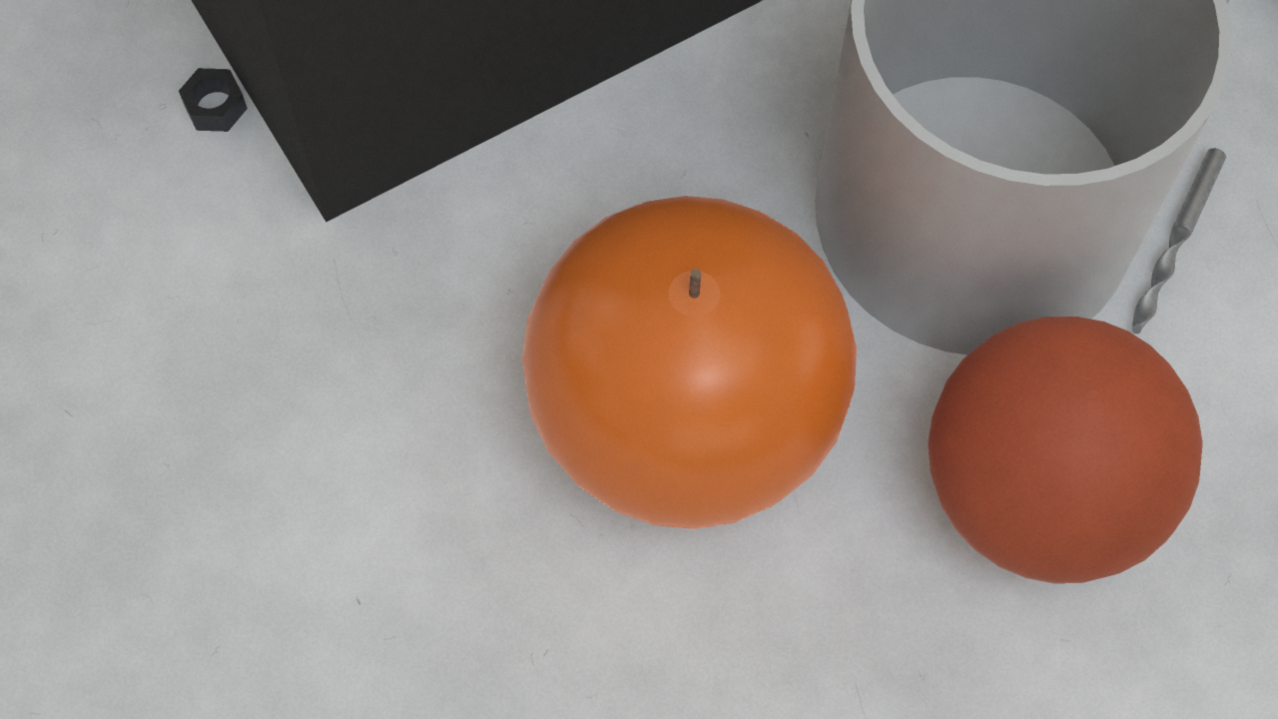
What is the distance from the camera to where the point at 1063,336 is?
45.3cm

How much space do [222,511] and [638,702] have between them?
0.121 meters

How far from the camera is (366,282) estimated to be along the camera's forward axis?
526 mm

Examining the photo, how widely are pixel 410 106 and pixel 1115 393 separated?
0.201 meters

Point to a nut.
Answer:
(207, 86)

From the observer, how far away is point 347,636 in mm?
484

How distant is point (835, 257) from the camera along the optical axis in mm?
521

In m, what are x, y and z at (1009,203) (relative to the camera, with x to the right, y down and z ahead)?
(0.087, -0.037, 0.441)

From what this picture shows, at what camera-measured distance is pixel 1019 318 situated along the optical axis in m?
0.496

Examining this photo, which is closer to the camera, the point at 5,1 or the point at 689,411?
the point at 689,411

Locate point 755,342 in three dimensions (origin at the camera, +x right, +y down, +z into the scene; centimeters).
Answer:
(2.7, -0.4, 43.7)

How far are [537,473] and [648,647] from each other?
5.6 cm

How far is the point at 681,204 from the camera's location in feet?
1.508

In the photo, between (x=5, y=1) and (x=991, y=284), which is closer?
(x=991, y=284)

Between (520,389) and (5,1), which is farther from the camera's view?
(5,1)

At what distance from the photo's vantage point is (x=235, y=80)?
0.543 meters

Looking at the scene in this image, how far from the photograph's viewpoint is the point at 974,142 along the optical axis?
0.541m

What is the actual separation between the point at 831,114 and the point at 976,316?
6.5 cm

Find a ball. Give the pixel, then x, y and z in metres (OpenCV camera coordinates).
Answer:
(1065, 449), at (0.099, 0.021, 0.438)
